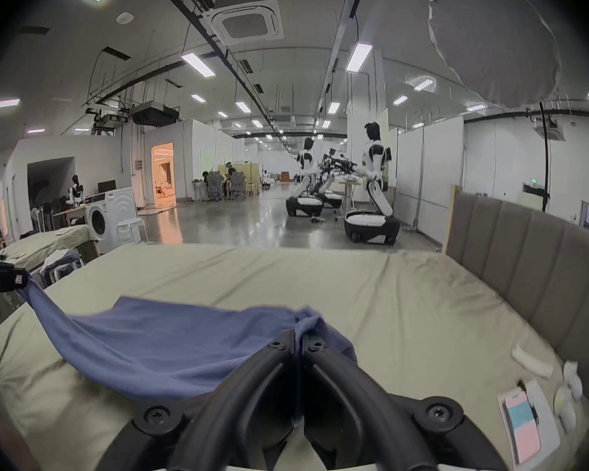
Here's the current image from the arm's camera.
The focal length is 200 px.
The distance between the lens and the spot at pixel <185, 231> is 321.4 cm.
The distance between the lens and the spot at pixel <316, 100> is 739.6 cm.
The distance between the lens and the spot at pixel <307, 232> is 298.1 cm.
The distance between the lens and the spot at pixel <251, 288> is 60.8 cm.
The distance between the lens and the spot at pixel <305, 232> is 302.5 cm.
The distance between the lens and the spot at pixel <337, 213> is 445.9 cm.
